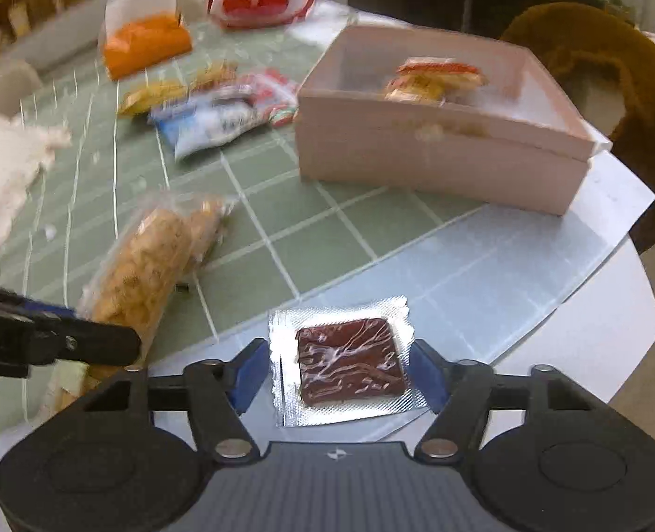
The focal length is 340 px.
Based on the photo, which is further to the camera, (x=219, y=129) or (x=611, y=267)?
(x=219, y=129)

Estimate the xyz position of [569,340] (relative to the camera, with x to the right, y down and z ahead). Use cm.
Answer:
(13.7, 4.3, 16.1)

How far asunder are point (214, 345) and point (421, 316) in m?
0.11

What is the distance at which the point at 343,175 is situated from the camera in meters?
0.24

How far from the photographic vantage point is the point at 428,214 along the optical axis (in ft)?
0.72

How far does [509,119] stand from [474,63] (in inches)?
7.58

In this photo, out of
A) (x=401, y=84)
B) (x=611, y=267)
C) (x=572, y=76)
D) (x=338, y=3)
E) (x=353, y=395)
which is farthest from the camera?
(x=338, y=3)

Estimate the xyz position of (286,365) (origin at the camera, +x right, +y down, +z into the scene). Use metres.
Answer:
(-0.021, 0.049, 0.167)

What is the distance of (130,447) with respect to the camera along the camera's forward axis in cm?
5.2

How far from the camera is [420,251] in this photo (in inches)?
8.02

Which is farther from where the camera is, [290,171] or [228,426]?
[290,171]

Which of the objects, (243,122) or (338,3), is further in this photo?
(338,3)

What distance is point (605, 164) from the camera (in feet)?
0.83

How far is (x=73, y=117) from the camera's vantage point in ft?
1.29

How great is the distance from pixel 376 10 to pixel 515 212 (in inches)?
111.76

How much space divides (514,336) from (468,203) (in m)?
0.10

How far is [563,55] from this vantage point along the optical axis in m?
0.48

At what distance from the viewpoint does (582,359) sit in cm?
15.4

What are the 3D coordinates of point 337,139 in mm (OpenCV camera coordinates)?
(6, -81, 215)

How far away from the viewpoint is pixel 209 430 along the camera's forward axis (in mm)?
63

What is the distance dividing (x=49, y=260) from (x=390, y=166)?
276 millimetres

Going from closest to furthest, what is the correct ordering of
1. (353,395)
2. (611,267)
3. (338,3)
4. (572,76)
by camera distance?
(353,395), (611,267), (572,76), (338,3)

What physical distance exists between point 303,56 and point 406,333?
1.329ft
